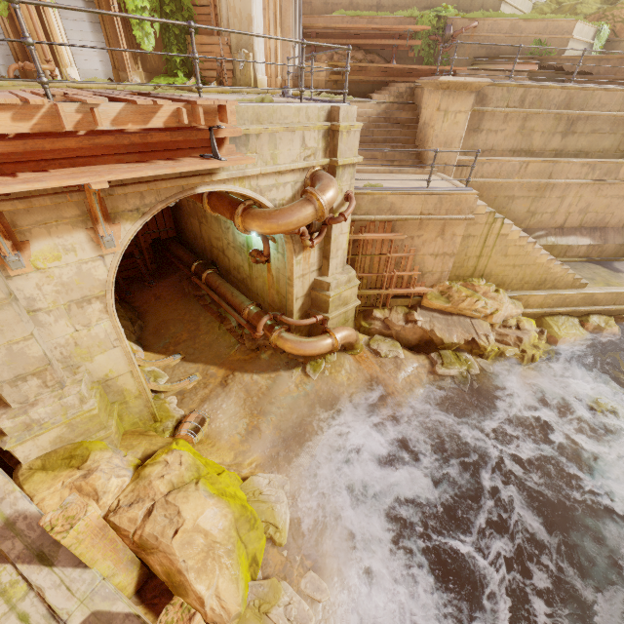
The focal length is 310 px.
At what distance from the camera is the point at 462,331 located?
10102 mm

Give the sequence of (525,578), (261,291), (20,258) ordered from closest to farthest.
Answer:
(20,258)
(525,578)
(261,291)

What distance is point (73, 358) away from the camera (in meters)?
5.37

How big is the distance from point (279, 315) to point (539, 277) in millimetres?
9064

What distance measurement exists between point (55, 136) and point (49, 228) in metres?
1.27

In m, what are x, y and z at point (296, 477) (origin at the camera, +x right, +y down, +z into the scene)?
(-0.34, 3.70, 6.99)

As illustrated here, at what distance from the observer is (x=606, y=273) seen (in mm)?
12383

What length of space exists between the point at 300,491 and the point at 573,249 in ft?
46.6

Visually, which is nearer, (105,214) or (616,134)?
(105,214)

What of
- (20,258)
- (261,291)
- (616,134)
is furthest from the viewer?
(616,134)

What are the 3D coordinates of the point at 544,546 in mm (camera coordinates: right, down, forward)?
(4917, 4959, 6598)

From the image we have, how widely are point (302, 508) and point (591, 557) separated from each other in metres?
6.06

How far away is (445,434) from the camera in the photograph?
838 cm

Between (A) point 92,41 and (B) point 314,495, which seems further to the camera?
(A) point 92,41

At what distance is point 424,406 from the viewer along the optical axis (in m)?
8.89

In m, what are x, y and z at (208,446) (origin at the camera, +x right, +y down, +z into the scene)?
(-2.36, 3.04, 7.08)

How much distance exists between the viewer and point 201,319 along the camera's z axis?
10859 mm

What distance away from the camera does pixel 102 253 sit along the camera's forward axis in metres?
4.93

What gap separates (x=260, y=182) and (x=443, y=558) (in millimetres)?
8442

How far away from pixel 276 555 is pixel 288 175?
7.34 meters

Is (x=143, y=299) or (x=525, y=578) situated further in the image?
(x=143, y=299)

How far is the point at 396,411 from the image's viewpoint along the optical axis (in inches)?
339

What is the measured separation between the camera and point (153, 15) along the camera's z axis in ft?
39.7
